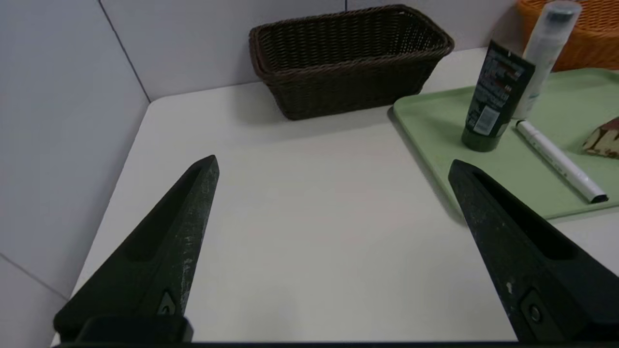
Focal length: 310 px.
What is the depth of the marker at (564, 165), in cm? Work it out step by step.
Actual size ≈ 14.4 cm
Opposite edges: (518, 120), (601, 201)
Size in pixels = √((601 − 518)² + (201 − 120)²) = 116 px
Depth = focal length × actual size ÷ size in pixels = 310 × 14.4 ÷ 116 = 38.5 cm
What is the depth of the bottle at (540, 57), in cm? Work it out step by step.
Actual size ≈ 3.9 cm
Opposite edges: (524, 50), (553, 64)
Size in pixels = √((553 − 524)² + (64 − 50)²) = 32 px
Depth = focal length × actual size ÷ size in pixels = 310 × 3.9 ÷ 32 = 37.8 cm
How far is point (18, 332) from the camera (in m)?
0.285
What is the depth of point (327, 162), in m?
0.436
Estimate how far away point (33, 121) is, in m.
0.335
